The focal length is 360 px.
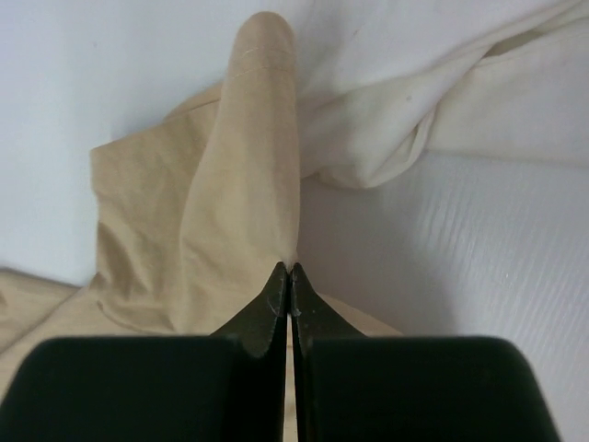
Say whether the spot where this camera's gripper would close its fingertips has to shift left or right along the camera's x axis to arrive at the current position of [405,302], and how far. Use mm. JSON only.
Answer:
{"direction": "right", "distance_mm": 62}

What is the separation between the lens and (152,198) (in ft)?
0.671

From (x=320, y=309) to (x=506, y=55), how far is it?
12.8cm

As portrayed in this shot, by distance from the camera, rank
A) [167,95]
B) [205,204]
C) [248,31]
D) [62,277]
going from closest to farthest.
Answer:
[248,31]
[205,204]
[167,95]
[62,277]

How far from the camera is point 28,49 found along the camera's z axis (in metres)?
0.227

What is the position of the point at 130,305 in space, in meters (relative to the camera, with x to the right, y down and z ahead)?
(-0.102, 0.052, 0.225)

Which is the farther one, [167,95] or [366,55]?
[167,95]

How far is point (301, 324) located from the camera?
86mm

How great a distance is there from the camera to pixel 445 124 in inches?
6.44

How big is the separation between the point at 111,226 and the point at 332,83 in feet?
0.495

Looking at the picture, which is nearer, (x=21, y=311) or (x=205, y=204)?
(x=205, y=204)

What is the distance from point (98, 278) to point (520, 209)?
239mm

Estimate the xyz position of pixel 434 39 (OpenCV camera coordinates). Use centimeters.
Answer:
(5.9, -7.5, 14.7)

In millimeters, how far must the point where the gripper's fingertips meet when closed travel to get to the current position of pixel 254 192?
37

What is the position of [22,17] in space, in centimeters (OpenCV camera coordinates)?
(-16.9, -12.7, 22.3)

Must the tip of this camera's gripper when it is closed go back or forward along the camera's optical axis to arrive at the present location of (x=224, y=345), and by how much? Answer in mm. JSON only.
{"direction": "back", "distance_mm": 115}

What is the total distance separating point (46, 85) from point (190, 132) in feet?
0.376

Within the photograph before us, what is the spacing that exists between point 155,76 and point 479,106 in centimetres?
17.2

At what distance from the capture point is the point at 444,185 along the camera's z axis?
0.568 ft

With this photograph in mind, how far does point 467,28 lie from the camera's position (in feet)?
0.461

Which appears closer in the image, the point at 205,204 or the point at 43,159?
the point at 205,204

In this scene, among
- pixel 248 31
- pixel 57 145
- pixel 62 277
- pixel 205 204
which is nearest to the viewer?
pixel 248 31

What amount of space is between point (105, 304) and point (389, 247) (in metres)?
0.178

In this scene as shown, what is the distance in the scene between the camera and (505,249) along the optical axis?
17.1 cm

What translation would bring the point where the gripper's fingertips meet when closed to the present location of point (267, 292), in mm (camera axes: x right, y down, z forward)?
(-6, 1, -36)

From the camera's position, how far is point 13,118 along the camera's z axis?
9.55 inches

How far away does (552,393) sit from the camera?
180 millimetres
